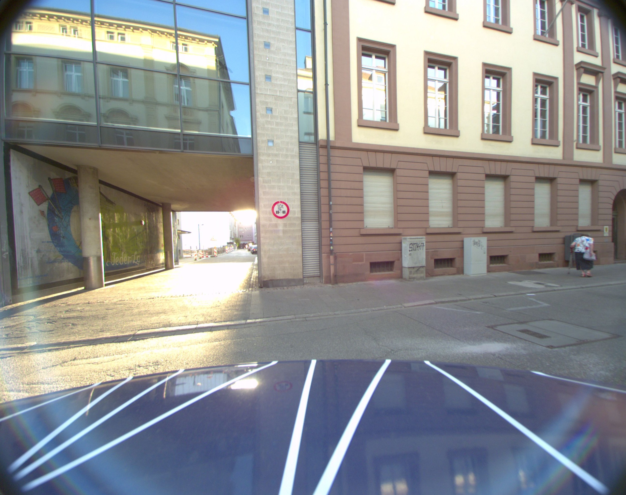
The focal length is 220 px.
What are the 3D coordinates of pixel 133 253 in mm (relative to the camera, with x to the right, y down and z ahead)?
(-9261, 203, 11287)

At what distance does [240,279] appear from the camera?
9961 millimetres

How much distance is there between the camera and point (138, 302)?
6228mm

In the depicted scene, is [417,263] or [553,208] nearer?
[417,263]

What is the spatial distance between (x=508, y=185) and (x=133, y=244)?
698 inches

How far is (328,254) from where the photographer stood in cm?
731

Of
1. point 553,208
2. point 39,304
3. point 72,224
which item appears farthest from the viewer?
point 553,208

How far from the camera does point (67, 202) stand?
7478 millimetres

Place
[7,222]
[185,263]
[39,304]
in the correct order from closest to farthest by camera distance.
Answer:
1. [7,222]
2. [39,304]
3. [185,263]

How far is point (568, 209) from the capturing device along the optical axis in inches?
391

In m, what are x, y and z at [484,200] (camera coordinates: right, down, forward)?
(6.81, -1.98, 8.78)

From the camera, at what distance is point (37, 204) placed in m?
6.45

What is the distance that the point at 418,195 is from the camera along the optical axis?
26.5 feet

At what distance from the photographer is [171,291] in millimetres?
7686

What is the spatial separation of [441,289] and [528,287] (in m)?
3.01

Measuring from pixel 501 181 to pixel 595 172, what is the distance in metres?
5.53

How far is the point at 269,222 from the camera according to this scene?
6.88 meters

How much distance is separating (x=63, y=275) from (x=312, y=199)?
8.55 m

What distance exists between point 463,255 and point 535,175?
503 centimetres

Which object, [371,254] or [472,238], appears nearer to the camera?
[371,254]

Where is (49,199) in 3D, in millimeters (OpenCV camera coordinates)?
(-8194, -1557, 6796)

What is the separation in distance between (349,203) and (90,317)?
24.5 feet
